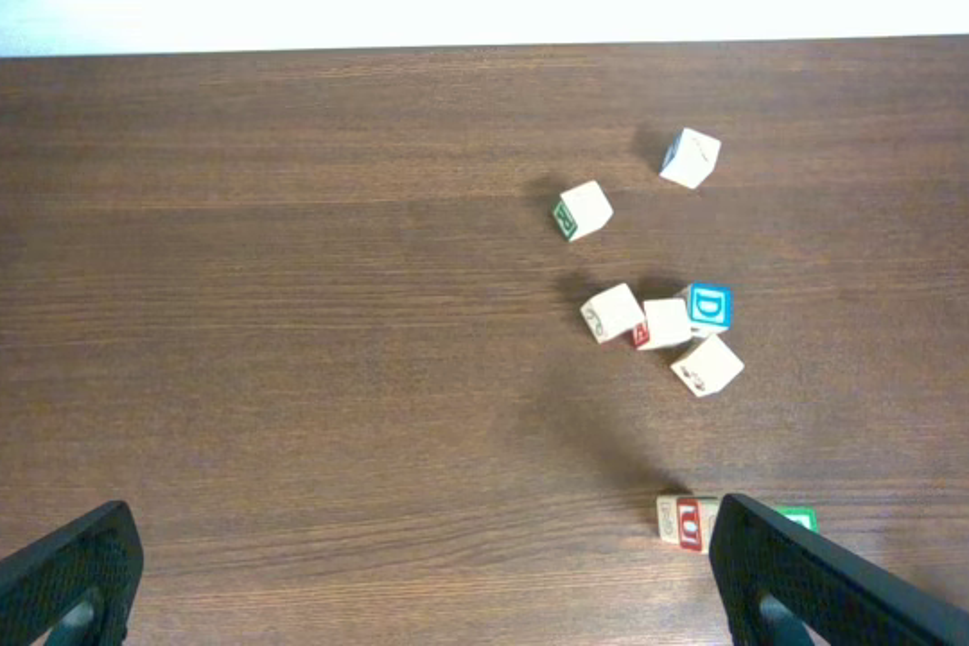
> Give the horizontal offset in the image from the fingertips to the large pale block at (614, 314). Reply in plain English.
Close to 13.2 centimeters to the right.
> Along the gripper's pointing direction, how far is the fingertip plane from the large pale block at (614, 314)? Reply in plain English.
Roughly 30.7 centimeters.
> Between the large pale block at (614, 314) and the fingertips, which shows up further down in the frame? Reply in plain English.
The fingertips are further down in the frame.
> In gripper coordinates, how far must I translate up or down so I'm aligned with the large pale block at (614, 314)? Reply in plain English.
Go 10.5 centimeters down.
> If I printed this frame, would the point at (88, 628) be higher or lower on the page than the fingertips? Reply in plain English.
In the frame, the point at (88, 628) appears lower than the fingertips.
